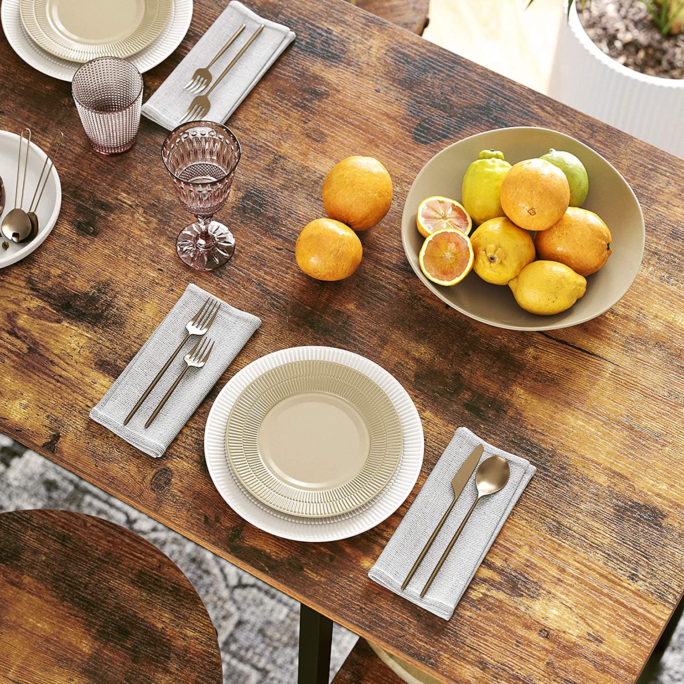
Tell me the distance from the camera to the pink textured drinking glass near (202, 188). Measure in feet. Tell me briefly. 4.9 feet from the camera.
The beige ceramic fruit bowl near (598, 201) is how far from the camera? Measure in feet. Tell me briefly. Approximately 5.2 feet.
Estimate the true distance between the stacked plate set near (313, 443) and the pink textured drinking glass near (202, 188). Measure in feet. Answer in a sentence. I get 1.1 feet.
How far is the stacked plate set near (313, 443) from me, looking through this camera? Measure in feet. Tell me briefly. Maybe 4.8 feet.
